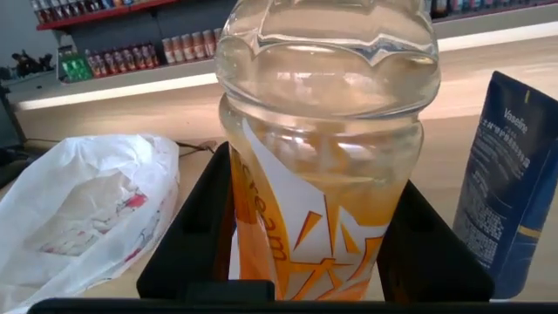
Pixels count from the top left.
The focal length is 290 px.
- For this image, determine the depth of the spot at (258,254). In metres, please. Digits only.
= 0.100
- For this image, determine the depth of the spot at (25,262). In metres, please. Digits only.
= 0.411
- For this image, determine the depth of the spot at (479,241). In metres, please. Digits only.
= 0.217
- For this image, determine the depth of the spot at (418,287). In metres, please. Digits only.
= 0.067
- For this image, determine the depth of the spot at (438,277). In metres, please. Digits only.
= 0.067
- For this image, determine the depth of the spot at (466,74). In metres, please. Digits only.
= 0.501
